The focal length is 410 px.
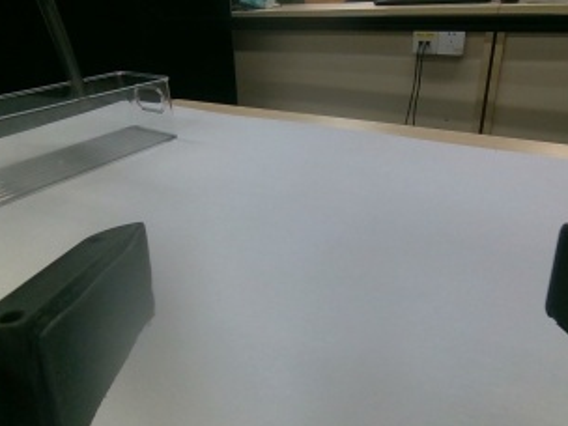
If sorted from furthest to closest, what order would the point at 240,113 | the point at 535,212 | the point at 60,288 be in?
the point at 240,113 → the point at 535,212 → the point at 60,288

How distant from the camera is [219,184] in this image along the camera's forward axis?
15.17 inches

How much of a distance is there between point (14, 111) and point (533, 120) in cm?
147.1

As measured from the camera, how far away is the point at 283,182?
0.377 m

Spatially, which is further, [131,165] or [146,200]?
[131,165]

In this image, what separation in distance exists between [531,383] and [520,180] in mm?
223

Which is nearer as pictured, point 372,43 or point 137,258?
point 137,258

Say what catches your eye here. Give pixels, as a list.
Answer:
- clear tray (36, 169)

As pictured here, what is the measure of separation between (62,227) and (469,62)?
4.609ft

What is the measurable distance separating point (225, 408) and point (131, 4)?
1250 mm

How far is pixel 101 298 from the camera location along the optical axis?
0.072 metres

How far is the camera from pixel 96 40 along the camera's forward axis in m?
1.098

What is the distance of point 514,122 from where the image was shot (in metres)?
1.374

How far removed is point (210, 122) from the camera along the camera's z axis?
1.833 feet

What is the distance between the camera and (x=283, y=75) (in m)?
1.732

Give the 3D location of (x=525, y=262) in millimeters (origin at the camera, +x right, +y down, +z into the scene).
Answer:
(153, 31, 245)

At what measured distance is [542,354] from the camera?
0.185m

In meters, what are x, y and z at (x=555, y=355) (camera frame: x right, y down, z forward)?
(0.129, 0.068, 0.183)
